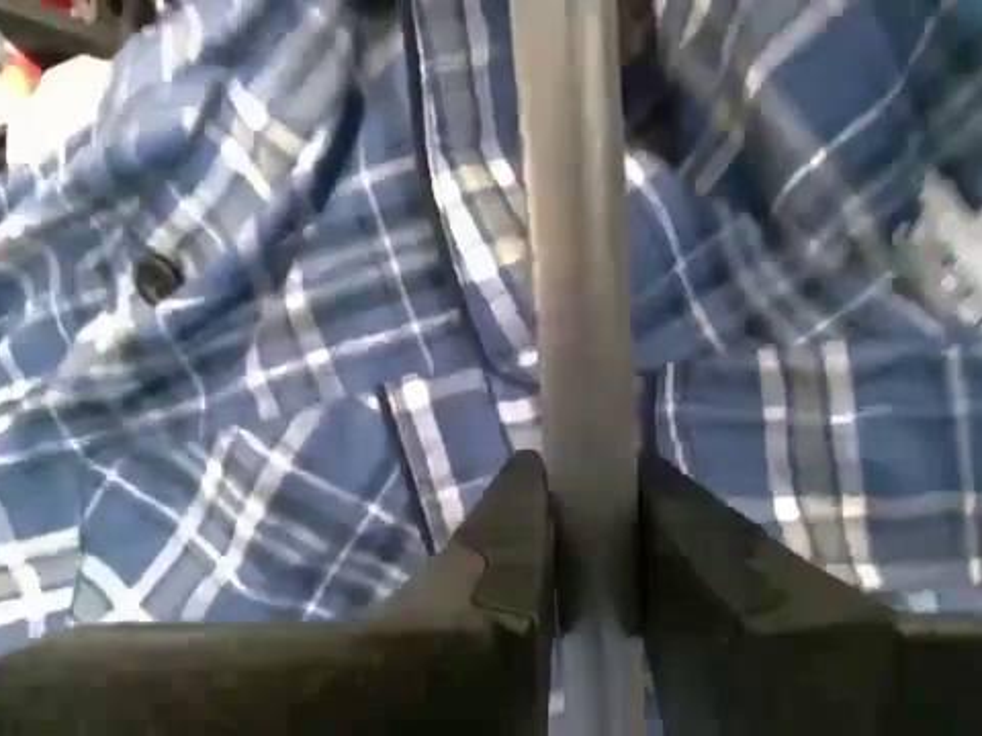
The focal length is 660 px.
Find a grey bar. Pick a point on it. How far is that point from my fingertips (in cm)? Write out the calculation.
Where the fingertips would meet: pixel (588, 481), depth ≈ 10.9 cm
Grey bar: pixel (598, 446), depth ≈ 8.4 cm
Ahead = object depth − fingertip depth = 8.4 − 10.9 = -2.5 cm
Right of the fingertips ≈ -0.1 cm
Down from the fingertips ≈ -0.9 cm
Total distance = √(ahead² + right² + down²) = √((-2.5)² + (-0.1)² + (-0.9)²) = 2.7 cm
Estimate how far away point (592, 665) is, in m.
0.088
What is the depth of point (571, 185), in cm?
7.9
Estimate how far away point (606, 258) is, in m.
0.081
